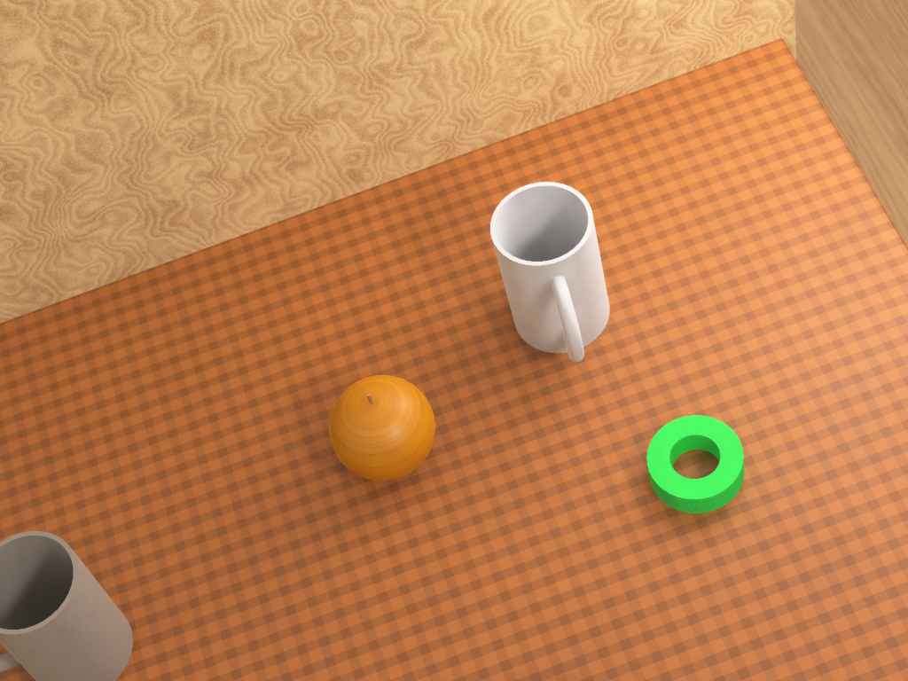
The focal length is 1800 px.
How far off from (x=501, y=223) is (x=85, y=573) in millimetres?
345

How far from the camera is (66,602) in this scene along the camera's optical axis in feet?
3.500

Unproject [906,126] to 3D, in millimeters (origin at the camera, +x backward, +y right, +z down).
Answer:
(-2218, 558, -264)

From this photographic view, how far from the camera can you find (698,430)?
3.772 feet

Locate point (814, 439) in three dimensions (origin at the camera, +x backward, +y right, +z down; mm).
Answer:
(-1153, 231, 63)

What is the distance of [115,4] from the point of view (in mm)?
1121

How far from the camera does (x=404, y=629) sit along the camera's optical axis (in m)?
1.131

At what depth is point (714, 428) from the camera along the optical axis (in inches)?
45.21

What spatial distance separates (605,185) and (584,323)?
0.137 m

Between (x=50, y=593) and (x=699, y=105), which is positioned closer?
(x=50, y=593)

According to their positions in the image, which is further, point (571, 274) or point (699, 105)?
point (699, 105)

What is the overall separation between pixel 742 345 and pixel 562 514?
170mm

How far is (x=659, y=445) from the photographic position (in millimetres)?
1149

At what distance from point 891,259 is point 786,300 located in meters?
0.077

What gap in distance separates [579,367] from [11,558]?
0.389 m

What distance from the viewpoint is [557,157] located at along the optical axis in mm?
1315

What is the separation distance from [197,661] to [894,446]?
0.463 m

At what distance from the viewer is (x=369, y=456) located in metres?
1.148

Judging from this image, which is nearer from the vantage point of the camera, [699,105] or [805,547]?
[805,547]

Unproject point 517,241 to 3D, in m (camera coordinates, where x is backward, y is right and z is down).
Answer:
(-1.207, 0.042, -0.066)

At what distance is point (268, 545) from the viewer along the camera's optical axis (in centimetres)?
118.1
